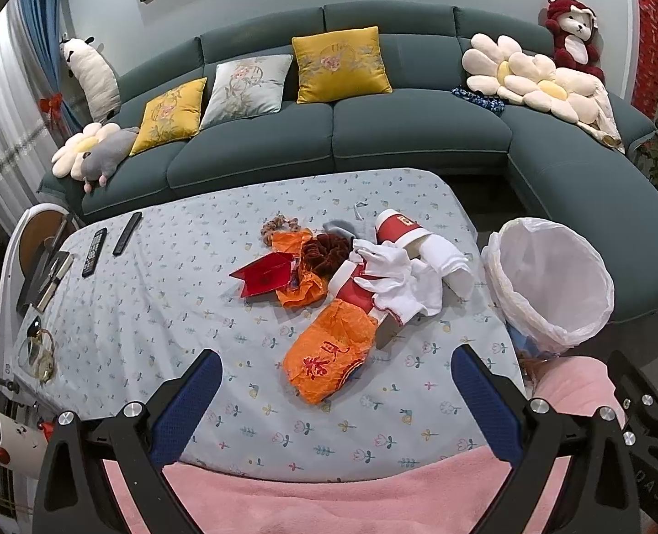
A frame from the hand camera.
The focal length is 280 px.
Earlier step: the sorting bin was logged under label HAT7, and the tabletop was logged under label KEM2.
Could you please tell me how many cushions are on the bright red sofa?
The sofa is dark green, with three square cushions.
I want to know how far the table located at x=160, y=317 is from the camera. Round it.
about 43 cm
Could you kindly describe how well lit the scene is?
It is evenly and fairly brightly lit.
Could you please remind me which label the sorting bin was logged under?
The sorting bin was logged under label HAT7.
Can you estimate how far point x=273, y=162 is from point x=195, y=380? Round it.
about 99 cm
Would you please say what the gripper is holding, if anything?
Nothing; the jaws are open and empty.
